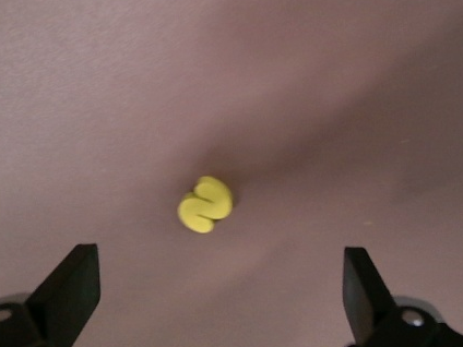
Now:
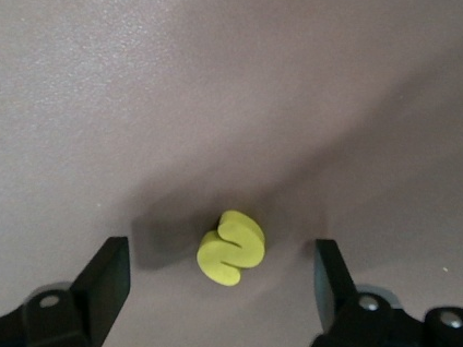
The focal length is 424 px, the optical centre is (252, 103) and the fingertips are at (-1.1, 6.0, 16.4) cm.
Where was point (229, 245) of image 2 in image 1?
[203, 202]
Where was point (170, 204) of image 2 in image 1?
[158, 171]
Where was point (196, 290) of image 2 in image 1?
[176, 237]
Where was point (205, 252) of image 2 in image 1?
[184, 207]
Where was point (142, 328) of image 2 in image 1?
[133, 269]
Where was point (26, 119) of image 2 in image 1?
[46, 104]
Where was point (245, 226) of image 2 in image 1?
[216, 187]
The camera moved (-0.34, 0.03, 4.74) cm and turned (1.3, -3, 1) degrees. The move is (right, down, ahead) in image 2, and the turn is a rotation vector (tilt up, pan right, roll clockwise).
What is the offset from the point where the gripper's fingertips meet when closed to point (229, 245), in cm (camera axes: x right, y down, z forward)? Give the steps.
In image 1: (203, 202)
Lens distortion: small
With the camera's turn undone = (203, 202) rotated by (-1.3, 3, -1) degrees = (227, 212)
Disparity in y = 212 - 245 = -33 px
Pixels from centre = 212 - 103 = 109 px
Depth = (focal length * move down - pixels from centre * move ahead) / disparity = (424 * 0.03 - 109 * 4.74) / (-33) = (12.72 - 516.66) / (-33) = -503.94 / (-33) = 15.3 cm
Right of the camera = (x - centre x) * depth / focal length = (229 - 252) * 15.3 / 424 = -0.8 cm
Down from the camera = (y - centre y) * depth / focal length = (245 - 103) * 15.3 / 424 = 5.1 cm
From the fingertips = (right, down, depth) - fingertips = (-0.8, 5.1, 15.3) - (-1.1, 6.0, 16.4) = (0.3, -0.9, -1.1) cm
Between the fingers? yes
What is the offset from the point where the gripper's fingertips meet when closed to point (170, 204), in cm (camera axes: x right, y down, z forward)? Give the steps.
In image 1: (158, 171)
Lens distortion: small
With the camera's turn undone = (158, 171) rotated by (-1.3, 3, -1) degrees = (182, 182)
Disparity in y = 182 - 204 = -22 px
Pixels from centre = 182 - 103 = 79 px
Depth = (focal length * move down - pixels from centre * move ahead) / disparity = (424 * 0.03 - 79 * 4.74) / (-22) = (12.72 - 374.46) / (-22) = -361.74 / (-22) = 16.4 cm
Right of the camera = (x - centre x) * depth / focal length = (170 - 252) * 16.4 / 424 = -3.2 cm
Down from the camera = (y - centre y) * depth / focal length = (204 - 103) * 16.4 / 424 = 3.9 cm
From the fingertips = (right, down, depth) - fingertips = (-3.2, 3.9, 16.4) - (-1.1, 6.0, 16.4) = (-2.1, -2.1, 0.0) cm
Between the fingers? no
